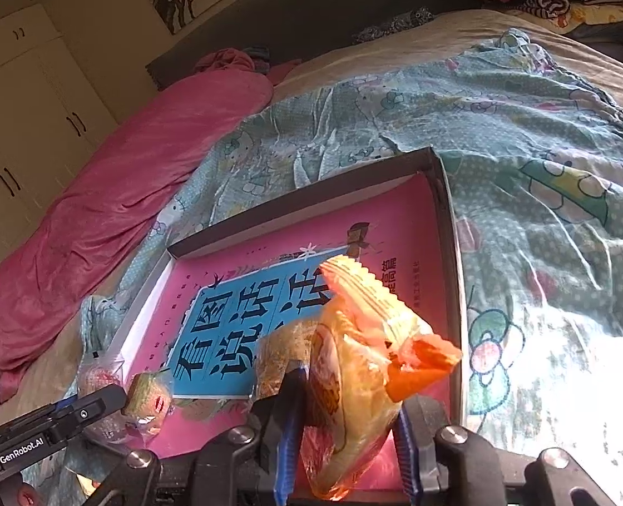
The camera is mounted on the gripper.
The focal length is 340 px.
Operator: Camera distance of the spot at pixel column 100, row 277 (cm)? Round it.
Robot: ~61 cm.
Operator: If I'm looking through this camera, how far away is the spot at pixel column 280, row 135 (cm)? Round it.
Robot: ~57 cm.
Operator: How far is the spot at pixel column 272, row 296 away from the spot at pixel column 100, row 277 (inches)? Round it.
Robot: ~21 in.
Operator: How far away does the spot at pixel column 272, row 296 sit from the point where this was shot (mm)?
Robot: ~247 mm.
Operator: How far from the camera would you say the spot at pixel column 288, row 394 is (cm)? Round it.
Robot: ~10 cm.
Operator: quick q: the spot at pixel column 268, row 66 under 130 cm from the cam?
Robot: No.
